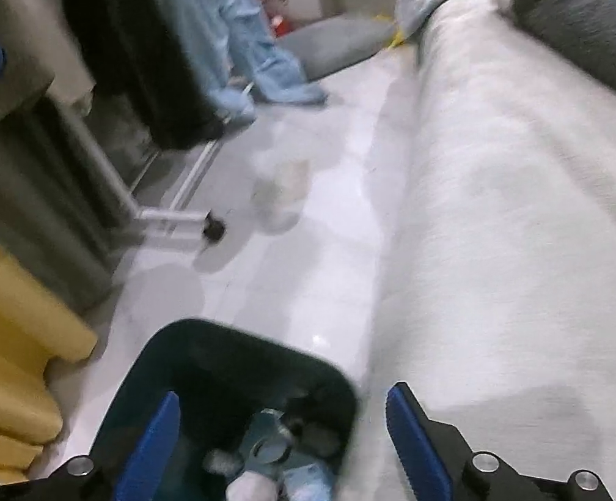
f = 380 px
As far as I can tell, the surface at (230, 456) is 48.6 cm from the camera.
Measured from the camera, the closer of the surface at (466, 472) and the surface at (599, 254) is the surface at (466, 472).
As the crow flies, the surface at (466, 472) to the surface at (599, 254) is 15.0 cm.
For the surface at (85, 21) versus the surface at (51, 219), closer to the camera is the surface at (85, 21).
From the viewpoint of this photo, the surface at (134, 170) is 92.9 cm away.
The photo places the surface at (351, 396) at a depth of 28.6 cm.
